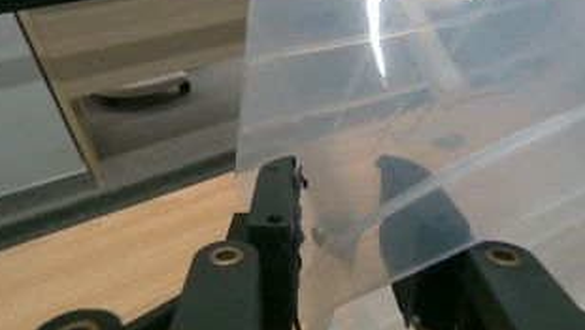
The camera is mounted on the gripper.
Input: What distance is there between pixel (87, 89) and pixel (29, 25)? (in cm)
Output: 23.1 centimeters
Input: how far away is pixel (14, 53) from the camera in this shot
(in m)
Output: 1.106 meters
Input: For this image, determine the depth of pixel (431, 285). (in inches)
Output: 3.2 inches
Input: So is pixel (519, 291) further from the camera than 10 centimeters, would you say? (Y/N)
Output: N
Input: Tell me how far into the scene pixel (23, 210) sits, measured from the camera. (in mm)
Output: 1330 millimeters
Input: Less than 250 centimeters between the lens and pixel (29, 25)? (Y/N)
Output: Y
